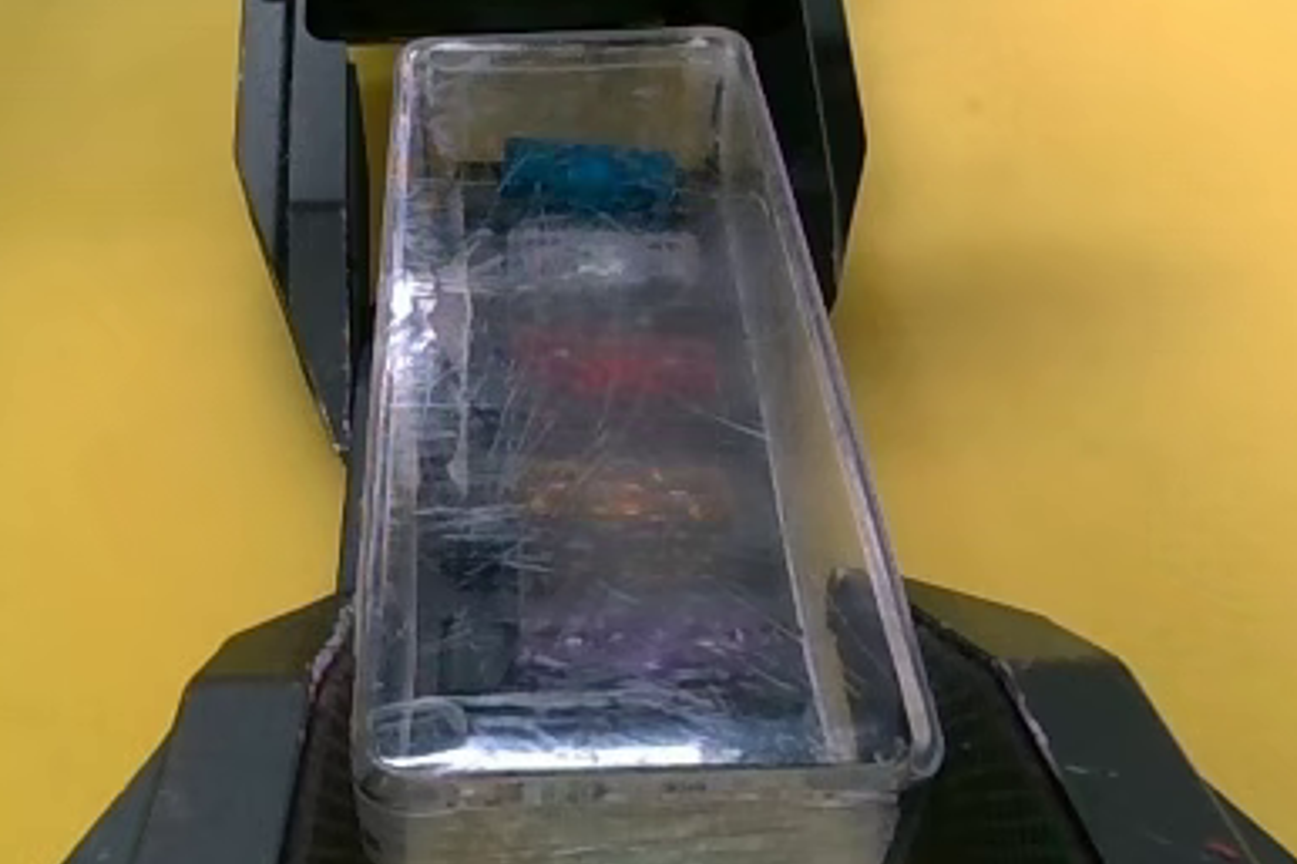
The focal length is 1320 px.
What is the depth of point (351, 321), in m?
0.16
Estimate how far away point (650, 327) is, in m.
0.12
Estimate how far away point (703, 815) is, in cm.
8.1
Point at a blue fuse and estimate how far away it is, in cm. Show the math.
Pixel: (549, 176)
Edges: (502, 181), (677, 185)
Size in the image = sqrt((677 - 502)^2 + (185 - 181)^2) = 175 px
Physical size: about 1.8 cm
Depth = focal length * physical size / size in the image = 1320 * 1.8 / 175 = 13.6 cm
